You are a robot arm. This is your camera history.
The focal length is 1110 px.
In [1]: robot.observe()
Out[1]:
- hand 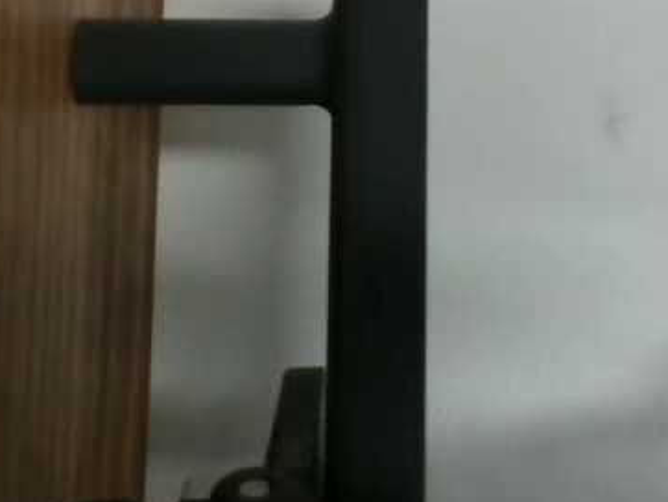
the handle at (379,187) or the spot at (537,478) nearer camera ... The handle at (379,187)
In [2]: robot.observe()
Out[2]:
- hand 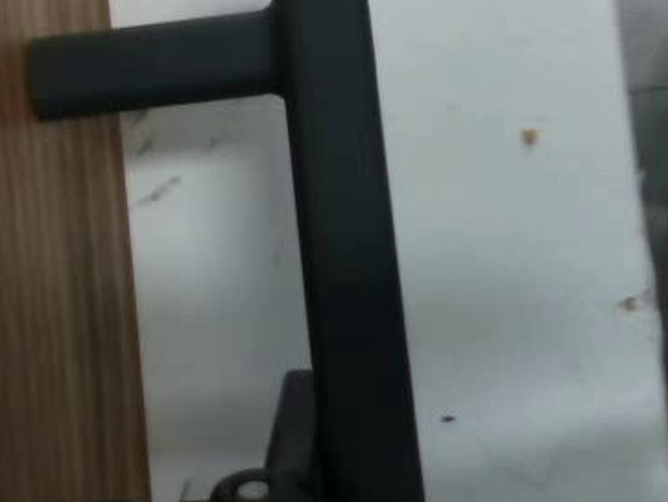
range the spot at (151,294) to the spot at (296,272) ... 3cm
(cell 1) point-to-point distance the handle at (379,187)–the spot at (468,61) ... 8cm
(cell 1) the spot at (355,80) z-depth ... 16cm
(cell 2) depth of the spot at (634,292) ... 23cm
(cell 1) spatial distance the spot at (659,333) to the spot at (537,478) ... 4cm
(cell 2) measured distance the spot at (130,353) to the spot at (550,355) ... 9cm
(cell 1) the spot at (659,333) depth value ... 22cm
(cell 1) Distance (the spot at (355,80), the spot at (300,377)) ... 5cm
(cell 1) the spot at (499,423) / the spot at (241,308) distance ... 6cm
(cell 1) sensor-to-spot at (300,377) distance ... 18cm
